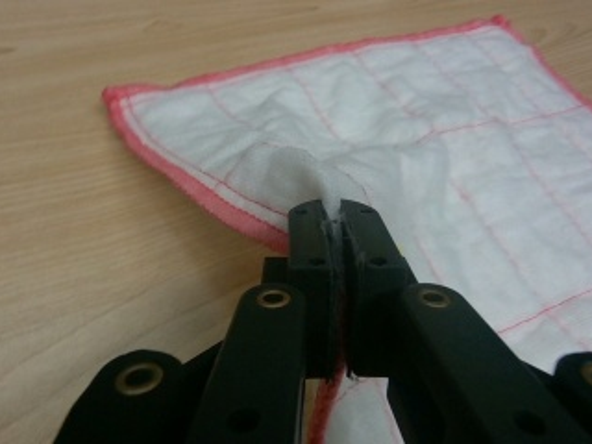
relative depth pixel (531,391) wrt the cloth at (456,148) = -158 mm.
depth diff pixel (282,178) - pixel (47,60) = -64 mm.
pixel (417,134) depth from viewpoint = 209 mm.
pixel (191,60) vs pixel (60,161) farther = Pixel (191,60).
